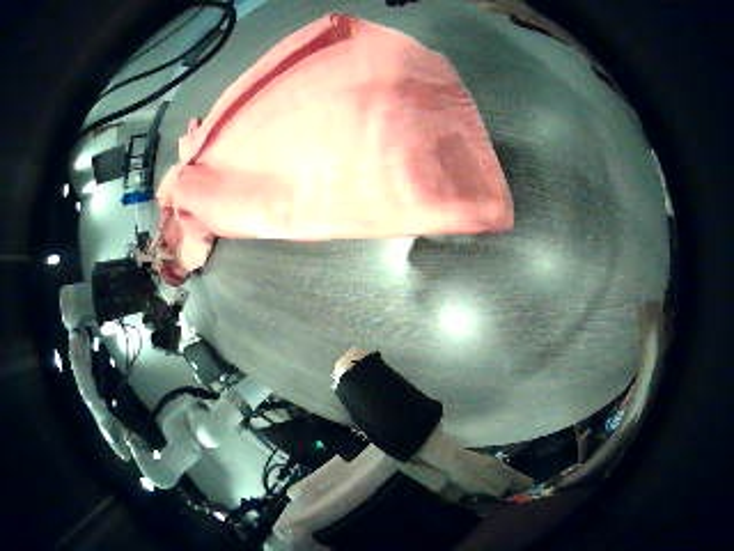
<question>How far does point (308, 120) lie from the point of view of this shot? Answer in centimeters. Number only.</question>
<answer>11.7</answer>
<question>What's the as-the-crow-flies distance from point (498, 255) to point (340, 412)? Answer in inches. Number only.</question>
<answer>12.0</answer>
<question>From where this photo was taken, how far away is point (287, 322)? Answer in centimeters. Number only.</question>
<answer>20.4</answer>
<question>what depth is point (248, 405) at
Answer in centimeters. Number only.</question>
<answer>37.3</answer>
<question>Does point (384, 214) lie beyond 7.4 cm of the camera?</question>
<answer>yes</answer>
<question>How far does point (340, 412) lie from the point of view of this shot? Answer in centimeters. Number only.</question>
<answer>23.3</answer>
